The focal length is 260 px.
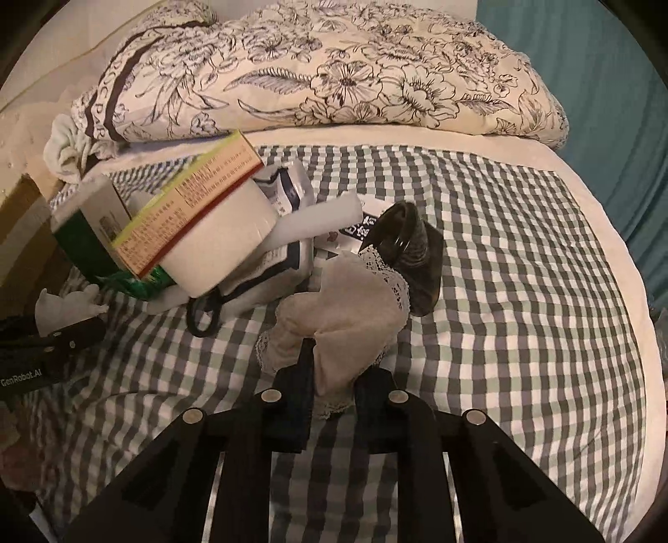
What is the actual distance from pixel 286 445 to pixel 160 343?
0.489 ft

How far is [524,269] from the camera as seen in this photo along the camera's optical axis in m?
0.180

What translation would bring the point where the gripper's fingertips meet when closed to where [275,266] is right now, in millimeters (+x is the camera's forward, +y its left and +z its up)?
(16, 35, 44)

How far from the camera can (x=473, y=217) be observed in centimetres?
21.4

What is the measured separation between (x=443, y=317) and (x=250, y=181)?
0.495ft

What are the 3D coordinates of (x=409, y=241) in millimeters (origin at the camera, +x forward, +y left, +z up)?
(144, -44, 23)

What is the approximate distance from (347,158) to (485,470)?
0.996 ft

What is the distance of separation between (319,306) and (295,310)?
14 mm

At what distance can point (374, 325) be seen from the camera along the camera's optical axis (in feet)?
0.314

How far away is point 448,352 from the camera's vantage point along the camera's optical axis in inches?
5.82

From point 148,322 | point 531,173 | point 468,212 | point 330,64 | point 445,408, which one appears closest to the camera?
point 445,408

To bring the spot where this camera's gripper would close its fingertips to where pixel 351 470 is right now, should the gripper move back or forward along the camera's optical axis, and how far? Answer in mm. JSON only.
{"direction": "back", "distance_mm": 26}

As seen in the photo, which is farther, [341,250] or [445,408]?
[341,250]

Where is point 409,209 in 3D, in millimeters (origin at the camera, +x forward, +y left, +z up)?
(148, -46, 43)

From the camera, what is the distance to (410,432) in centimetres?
6.0

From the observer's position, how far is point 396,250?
0.143m

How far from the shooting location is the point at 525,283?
0.564 feet

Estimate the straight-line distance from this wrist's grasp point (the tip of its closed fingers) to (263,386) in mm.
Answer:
53

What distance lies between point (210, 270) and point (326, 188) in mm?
162

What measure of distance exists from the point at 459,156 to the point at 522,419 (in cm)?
29.0

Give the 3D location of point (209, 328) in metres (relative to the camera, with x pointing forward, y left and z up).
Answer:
(0.163, 0.087, -0.033)

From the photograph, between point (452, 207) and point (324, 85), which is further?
point (324, 85)

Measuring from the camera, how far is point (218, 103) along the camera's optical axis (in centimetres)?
30.2

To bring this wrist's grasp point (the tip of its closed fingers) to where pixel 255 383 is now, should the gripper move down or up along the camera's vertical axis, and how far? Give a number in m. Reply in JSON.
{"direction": "down", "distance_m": 0.026}

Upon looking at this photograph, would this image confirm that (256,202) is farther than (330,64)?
No

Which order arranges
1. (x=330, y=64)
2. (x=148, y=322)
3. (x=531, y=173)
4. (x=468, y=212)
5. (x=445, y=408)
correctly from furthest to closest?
(x=330, y=64)
(x=531, y=173)
(x=468, y=212)
(x=148, y=322)
(x=445, y=408)

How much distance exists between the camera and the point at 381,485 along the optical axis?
10.2cm
